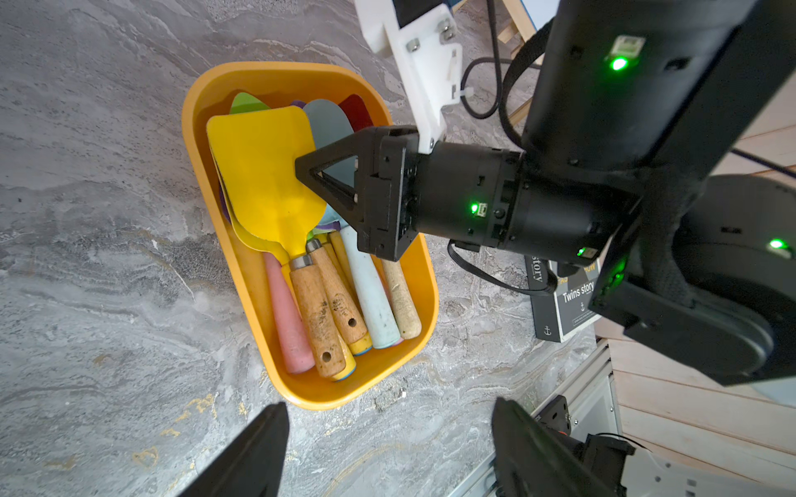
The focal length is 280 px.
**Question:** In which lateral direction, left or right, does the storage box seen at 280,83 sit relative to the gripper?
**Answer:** left

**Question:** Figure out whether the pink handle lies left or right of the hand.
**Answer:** left

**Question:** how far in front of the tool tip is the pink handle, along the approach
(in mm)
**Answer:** around 104 millimeters

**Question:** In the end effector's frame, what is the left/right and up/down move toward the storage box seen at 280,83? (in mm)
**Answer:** 81 millimeters to the left and 100 millimeters up

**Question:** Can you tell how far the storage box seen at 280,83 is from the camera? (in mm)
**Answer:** around 206 millimeters

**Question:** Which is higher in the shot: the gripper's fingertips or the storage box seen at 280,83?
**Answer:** the storage box seen at 280,83

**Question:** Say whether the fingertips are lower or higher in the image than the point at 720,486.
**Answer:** higher

